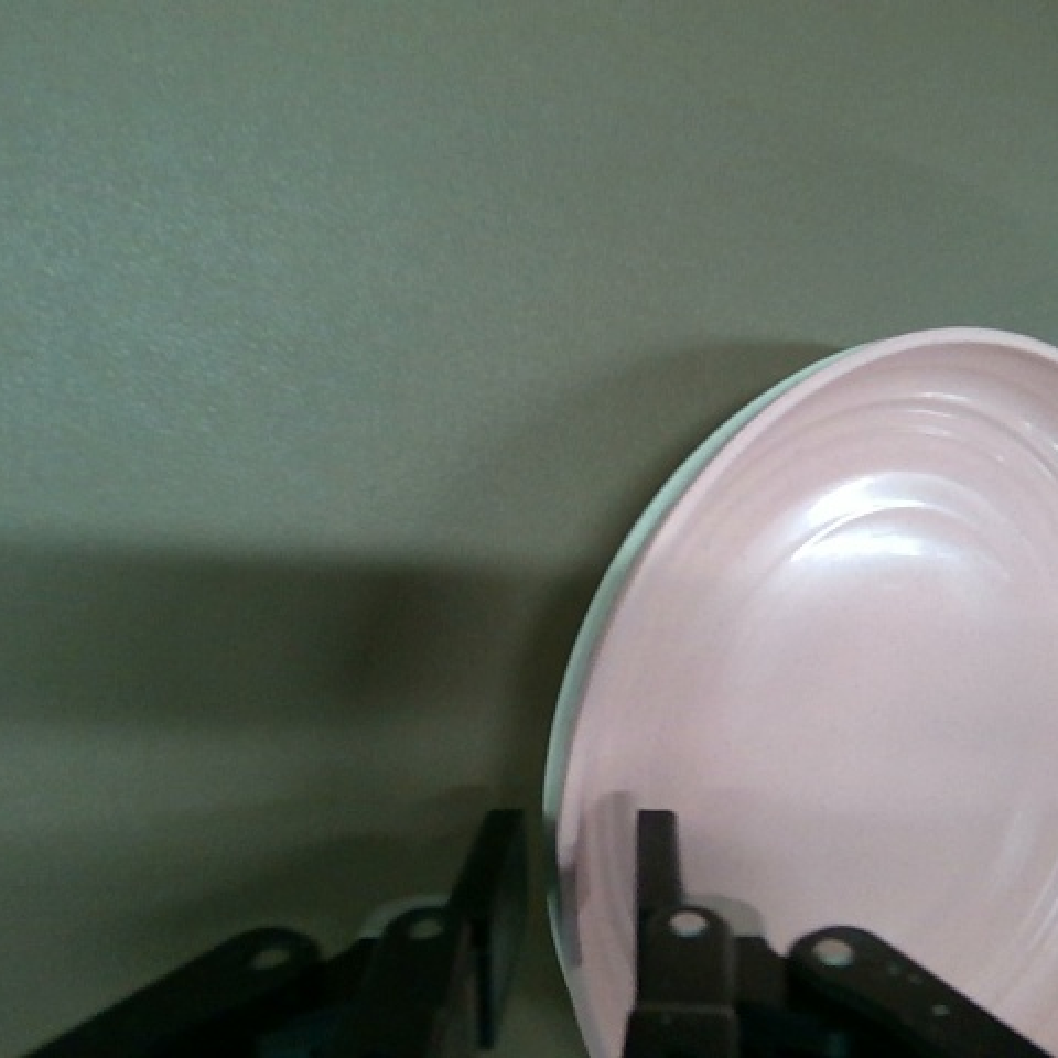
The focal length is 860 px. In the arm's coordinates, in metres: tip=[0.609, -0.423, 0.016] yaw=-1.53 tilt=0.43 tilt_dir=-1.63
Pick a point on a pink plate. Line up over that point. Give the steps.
Pink plate: at (898, 644)
Where the gripper would land: (579, 861)
Error right in the picture ≈ 0.084 m
Error up in the picture ≈ 0.032 m
Picture right, in the arm's axes = (cos(yaw), sin(yaw)) = (cos(-1.53), sin(-1.53)) = (0.041, -0.999)
Picture up, in the arm's axes = (-sin(yaw), cos(yaw)) = (0.999, 0.041)
Move = error right * picture right + error up * picture up = 0.084 * (0.041, -0.999) + 0.032 * (0.999, 0.041) = (0.035, -0.083) m
New position = tip + move = (0.609, -0.423) + (0.035, -0.083) = (0.644, -0.506) m
Length of the move = sqrt(0.035^2 + (-0.083)^2) = 0.090 m
Lined up already (within 0.02 m)? 0.090 >= 0.02, so no
